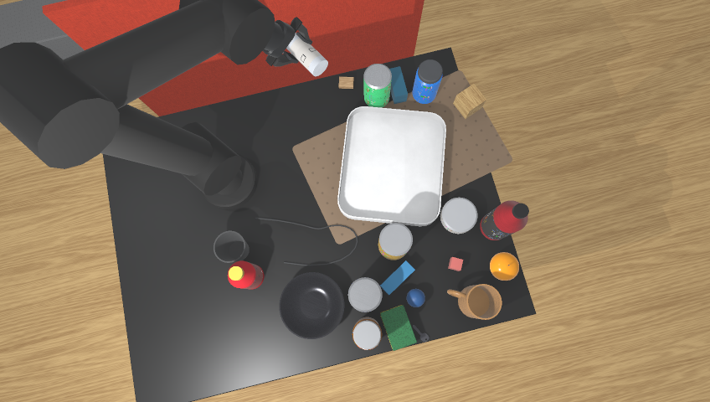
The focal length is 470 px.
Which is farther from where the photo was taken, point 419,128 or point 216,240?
point 419,128

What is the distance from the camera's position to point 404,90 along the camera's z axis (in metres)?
1.172

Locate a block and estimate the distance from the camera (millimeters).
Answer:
[397,277], 1083 millimeters

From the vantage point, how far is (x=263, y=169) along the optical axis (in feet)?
3.884

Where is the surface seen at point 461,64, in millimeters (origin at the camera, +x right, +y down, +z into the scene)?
(437, -557, 1908)

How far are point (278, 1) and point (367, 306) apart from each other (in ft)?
2.780

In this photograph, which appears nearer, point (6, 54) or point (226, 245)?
point (6, 54)

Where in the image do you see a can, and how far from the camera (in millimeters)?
[365,295], 1004 millimeters

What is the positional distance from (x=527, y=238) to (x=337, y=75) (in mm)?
985

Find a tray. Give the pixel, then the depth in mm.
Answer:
[392, 166], 1174 mm

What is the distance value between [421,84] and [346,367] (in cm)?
105.7

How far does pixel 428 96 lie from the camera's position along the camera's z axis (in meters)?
1.162

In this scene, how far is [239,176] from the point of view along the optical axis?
1112 millimetres

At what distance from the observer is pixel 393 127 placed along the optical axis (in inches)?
47.06

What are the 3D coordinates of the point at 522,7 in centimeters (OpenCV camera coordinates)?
(70.1, -81.3, 195.6)

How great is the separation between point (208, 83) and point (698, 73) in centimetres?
190.3

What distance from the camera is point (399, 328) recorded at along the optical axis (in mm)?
1060

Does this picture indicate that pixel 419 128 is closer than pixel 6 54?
No

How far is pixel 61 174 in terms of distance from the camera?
1852mm

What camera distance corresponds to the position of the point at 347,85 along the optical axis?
1210 mm
